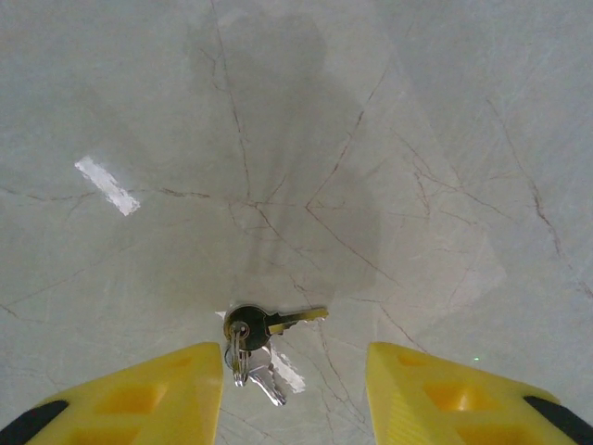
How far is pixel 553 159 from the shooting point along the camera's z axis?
9.7 centimetres

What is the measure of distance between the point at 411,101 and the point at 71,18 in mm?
78

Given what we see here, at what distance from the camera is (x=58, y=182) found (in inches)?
3.46

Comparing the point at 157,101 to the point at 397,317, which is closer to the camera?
the point at 157,101

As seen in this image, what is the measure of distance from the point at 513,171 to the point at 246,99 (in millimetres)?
73

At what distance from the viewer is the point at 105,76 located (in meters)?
0.080

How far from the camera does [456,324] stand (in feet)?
0.377

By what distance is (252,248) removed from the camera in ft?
0.325

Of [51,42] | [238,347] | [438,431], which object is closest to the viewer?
[438,431]

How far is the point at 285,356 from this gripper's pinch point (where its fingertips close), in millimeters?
22

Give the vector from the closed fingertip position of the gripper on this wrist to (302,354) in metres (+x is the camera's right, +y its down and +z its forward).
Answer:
(0.003, 0.006, 0.021)

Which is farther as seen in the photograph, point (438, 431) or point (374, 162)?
point (374, 162)

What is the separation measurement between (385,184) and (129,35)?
6.9 cm

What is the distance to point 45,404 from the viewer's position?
0.063 metres

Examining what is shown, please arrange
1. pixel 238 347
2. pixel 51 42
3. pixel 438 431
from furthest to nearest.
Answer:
pixel 238 347, pixel 51 42, pixel 438 431

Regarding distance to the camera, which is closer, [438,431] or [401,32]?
[438,431]

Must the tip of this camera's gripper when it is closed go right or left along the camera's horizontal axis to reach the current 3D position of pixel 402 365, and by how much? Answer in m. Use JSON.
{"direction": "right", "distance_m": 0.023}

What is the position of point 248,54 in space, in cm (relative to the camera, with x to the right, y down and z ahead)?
(-1.0, -3.8, 8.1)

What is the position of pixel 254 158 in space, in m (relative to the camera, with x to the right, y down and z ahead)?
(-0.009, -0.016, 0.090)

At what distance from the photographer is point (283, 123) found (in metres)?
0.087

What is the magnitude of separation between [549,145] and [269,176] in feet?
0.245

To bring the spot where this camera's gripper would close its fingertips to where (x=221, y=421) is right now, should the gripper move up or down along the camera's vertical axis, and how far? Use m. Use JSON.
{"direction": "down", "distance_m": 0.031}

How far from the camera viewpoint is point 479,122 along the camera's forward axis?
0.091 metres

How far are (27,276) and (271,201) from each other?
0.225 ft

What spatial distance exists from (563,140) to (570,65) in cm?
1.9

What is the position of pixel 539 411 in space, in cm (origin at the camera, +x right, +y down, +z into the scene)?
(4.1, 3.1, 6.0)

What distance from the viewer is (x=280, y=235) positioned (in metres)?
0.098
